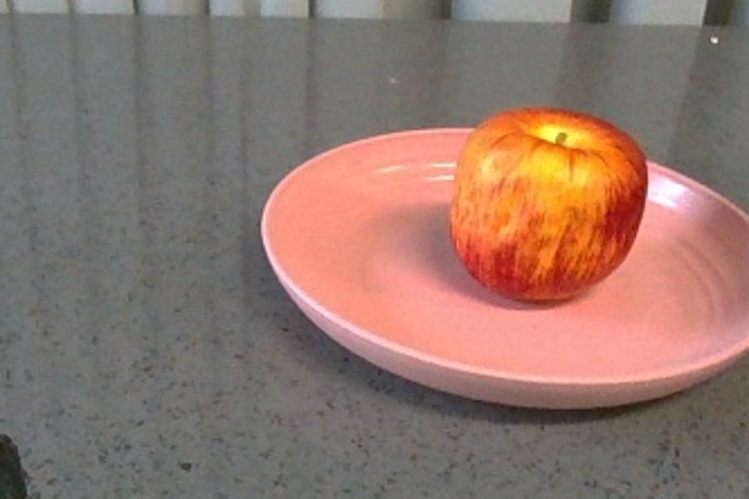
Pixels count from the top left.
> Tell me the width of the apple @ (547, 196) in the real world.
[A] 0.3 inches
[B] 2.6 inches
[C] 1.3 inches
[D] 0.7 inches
[B] 2.6 inches
